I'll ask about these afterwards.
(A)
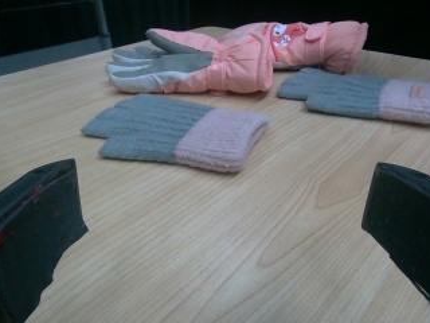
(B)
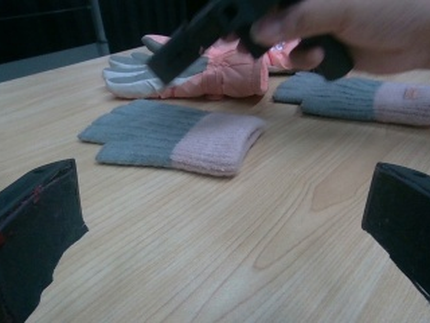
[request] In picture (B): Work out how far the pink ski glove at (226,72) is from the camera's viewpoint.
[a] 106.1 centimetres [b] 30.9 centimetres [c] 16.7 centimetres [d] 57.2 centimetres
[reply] [b] 30.9 centimetres
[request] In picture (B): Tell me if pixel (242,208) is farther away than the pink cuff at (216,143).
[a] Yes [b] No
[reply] [b] No
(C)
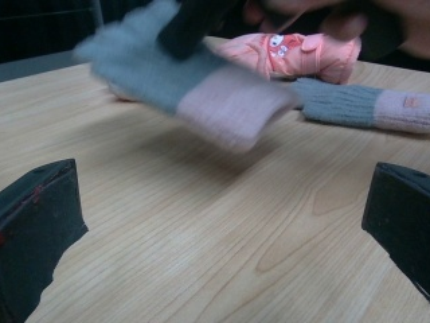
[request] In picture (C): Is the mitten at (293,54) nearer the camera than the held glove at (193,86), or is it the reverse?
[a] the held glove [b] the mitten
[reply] [a] the held glove
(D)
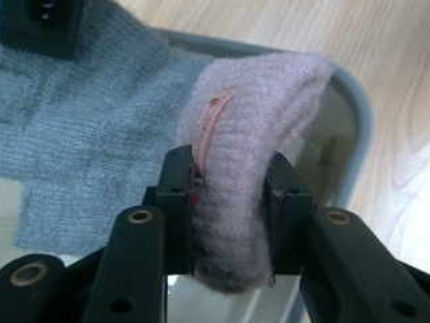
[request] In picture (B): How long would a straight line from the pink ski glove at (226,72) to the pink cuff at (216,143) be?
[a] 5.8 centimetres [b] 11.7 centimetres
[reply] [b] 11.7 centimetres
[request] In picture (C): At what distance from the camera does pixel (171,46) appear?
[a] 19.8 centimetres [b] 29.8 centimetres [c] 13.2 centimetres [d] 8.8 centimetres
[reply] [a] 19.8 centimetres
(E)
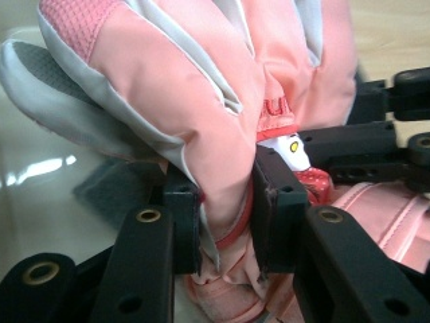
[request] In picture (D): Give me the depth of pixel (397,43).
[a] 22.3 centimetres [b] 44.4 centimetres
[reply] [a] 22.3 centimetres
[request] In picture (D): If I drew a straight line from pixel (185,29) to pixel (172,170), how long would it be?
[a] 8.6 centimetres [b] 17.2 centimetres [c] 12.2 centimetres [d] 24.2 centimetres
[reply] [d] 24.2 centimetres
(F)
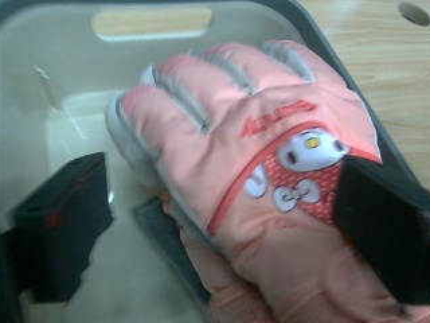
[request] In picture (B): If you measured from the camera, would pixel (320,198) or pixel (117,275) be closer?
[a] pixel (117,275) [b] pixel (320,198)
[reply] [a] pixel (117,275)
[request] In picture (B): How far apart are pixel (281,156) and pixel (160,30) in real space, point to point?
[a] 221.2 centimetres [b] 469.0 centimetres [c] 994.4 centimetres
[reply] [a] 221.2 centimetres
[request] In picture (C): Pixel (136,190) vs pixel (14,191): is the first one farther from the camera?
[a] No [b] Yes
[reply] [b] Yes
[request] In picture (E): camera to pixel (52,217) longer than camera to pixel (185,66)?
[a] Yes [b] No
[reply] [a] Yes
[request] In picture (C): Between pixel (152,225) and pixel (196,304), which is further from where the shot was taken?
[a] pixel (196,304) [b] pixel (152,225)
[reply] [b] pixel (152,225)
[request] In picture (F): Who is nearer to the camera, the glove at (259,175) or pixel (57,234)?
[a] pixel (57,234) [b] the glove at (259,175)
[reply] [a] pixel (57,234)
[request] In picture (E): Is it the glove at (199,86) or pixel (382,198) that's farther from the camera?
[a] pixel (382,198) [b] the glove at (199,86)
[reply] [a] pixel (382,198)
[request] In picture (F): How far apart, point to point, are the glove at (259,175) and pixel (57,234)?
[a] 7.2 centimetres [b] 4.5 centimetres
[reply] [a] 7.2 centimetres
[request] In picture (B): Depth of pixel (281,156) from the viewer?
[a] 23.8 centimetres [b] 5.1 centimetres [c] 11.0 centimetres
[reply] [a] 23.8 centimetres
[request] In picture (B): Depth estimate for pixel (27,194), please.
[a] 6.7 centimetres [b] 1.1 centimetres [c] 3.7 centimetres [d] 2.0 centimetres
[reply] [a] 6.7 centimetres
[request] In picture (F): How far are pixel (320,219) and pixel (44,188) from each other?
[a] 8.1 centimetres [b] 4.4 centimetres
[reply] [a] 8.1 centimetres
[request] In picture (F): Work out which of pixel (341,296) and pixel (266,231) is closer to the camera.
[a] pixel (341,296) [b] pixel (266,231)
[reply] [a] pixel (341,296)
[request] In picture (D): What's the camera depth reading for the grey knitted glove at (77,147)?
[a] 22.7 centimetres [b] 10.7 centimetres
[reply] [b] 10.7 centimetres
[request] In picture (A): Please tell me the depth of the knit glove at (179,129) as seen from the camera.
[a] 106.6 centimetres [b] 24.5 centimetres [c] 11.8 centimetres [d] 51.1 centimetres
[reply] [b] 24.5 centimetres
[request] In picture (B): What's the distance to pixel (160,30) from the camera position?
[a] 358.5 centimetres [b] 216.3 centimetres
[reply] [b] 216.3 centimetres
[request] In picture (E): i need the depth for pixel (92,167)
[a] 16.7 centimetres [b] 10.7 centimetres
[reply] [a] 16.7 centimetres
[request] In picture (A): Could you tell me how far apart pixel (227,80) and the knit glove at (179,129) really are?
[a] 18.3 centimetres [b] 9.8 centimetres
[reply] [b] 9.8 centimetres
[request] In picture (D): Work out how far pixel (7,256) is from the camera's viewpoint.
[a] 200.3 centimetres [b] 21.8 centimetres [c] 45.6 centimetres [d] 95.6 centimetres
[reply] [b] 21.8 centimetres
